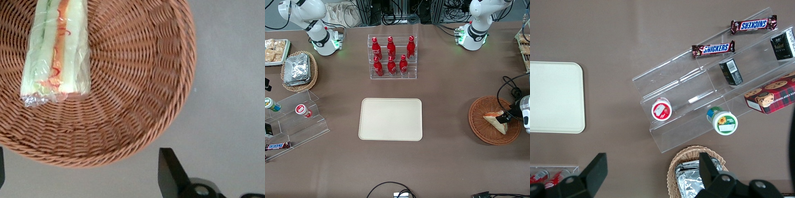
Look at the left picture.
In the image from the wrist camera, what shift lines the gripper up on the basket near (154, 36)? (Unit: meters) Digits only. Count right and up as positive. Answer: (+0.078, +0.062)
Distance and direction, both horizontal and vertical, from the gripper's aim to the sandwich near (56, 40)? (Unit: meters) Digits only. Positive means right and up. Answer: (-0.031, +0.062)
